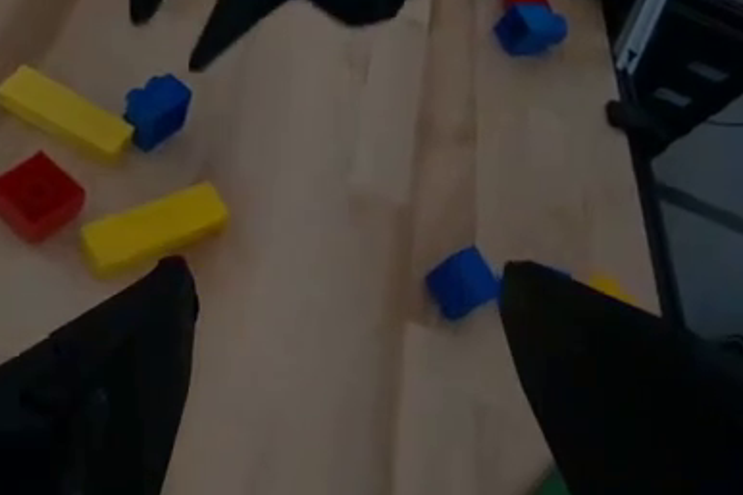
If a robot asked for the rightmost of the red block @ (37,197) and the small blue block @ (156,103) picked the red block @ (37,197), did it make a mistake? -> yes
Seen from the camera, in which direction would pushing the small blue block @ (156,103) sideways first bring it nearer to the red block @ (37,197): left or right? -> left
